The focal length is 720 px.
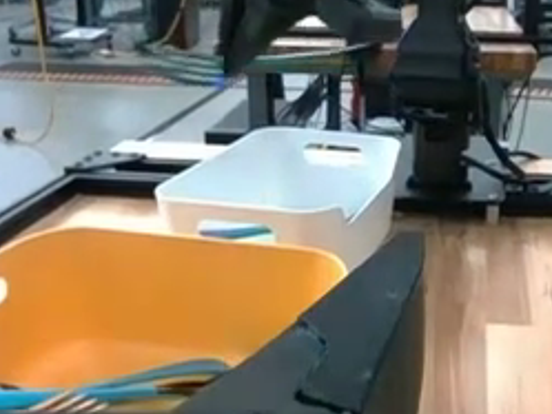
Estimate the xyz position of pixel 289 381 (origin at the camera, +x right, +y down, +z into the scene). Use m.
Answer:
(0.001, 0.015, 0.065)

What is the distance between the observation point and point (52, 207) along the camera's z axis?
2.451 feet

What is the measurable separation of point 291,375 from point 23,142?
157.91 inches

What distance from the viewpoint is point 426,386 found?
440 millimetres

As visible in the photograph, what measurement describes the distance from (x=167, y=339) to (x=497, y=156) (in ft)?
1.280

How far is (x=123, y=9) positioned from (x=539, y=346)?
573.3 cm

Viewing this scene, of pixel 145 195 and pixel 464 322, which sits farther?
pixel 145 195

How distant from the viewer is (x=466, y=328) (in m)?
0.497

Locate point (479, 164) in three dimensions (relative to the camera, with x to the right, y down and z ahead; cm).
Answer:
(20.4, -4.1, 70.2)

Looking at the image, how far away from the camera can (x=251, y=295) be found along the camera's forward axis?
0.458 metres

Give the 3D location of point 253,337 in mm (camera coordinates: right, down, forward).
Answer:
(-11, 80, 465)

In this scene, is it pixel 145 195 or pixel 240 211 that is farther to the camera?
pixel 145 195

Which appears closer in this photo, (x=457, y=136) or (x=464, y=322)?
(x=464, y=322)

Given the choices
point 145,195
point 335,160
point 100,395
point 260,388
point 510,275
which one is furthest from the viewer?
point 145,195

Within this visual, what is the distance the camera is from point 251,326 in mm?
464

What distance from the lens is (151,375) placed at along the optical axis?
43.4cm

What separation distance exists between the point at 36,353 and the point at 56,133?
3.536m

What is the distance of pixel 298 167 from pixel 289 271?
23.8 centimetres

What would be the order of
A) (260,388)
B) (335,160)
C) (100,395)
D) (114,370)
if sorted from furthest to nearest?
(335,160) → (114,370) → (100,395) → (260,388)

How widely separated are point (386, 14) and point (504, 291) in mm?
240

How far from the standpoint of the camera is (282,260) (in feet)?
1.457

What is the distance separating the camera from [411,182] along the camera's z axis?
702 millimetres

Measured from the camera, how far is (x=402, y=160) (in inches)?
29.55
